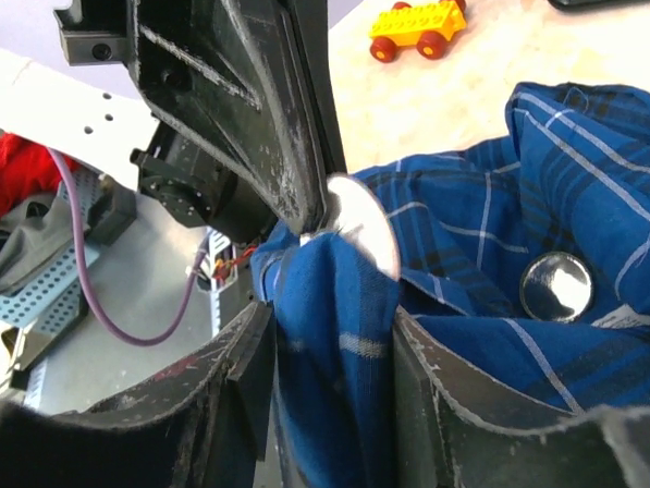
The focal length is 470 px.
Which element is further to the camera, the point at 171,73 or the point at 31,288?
the point at 31,288

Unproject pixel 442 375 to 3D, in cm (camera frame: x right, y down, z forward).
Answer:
(2.2, 2.5, 8.7)

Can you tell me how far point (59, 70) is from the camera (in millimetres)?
638

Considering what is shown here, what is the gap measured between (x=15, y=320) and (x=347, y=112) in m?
0.594

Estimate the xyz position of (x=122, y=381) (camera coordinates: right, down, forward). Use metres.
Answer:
(-0.232, 0.158, 0.543)

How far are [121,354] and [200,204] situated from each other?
263 millimetres

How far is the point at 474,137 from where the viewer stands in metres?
0.390

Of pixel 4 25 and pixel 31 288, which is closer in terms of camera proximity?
pixel 4 25

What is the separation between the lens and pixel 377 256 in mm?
121

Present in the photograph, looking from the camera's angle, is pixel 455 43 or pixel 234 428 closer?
pixel 234 428

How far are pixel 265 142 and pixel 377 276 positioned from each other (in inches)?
1.95

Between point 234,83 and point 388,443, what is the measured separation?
10.6 cm

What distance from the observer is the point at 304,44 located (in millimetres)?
126

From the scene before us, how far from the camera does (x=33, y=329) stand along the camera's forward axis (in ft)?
2.419

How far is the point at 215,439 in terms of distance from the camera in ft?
0.255

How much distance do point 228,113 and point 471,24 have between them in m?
0.393

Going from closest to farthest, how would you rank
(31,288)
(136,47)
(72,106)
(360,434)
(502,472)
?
1. (502,472)
2. (360,434)
3. (136,47)
4. (72,106)
5. (31,288)

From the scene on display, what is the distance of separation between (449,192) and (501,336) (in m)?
0.167

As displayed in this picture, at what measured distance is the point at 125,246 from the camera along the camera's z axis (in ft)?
2.305

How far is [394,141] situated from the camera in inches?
17.71

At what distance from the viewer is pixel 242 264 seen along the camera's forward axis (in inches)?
19.50

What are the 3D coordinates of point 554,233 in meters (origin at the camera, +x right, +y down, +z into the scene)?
(0.136, -0.006, 0.274)

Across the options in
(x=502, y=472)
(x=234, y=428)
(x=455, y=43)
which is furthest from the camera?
(x=455, y=43)
